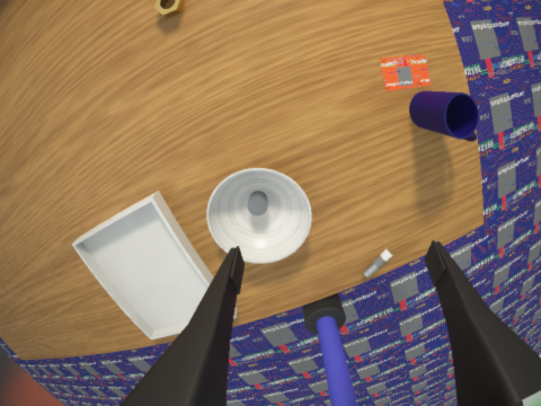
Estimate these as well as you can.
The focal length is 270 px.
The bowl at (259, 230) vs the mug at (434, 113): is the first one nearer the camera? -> no
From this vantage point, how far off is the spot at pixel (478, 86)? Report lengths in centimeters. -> roughly 89.0 cm
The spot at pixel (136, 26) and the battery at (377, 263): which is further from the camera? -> the battery at (377, 263)
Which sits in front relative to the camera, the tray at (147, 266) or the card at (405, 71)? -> the card
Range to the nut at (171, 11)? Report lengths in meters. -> roughly 0.302 m
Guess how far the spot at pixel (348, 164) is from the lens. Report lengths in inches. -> roughly 16.1 in
